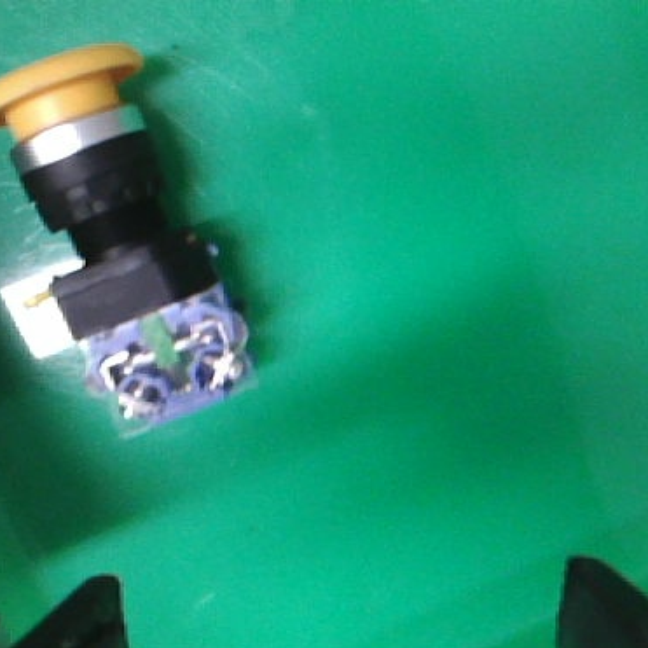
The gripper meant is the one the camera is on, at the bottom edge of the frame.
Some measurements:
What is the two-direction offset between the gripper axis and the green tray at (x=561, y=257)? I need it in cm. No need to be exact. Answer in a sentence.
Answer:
The alignment correction needed for the green tray at (x=561, y=257) in the gripper's own frame is 5 cm to the right and 3 cm up.
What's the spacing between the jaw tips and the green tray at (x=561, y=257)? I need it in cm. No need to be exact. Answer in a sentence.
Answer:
The green tray at (x=561, y=257) is located 14 cm from the end effector's fingertips.
